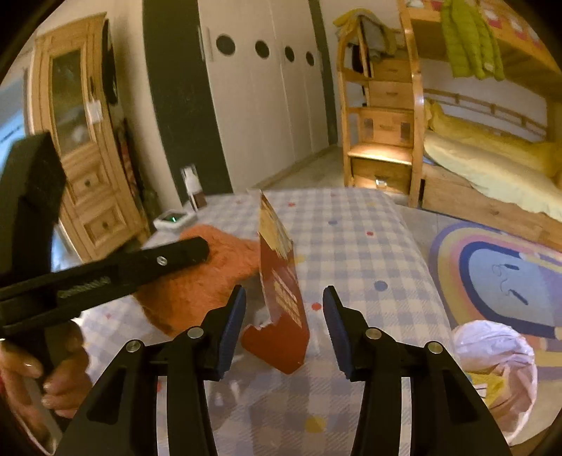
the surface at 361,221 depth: 31.1 centimetres.
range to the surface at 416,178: 102.6 centimetres.
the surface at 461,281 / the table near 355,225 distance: 70.8 centimetres.
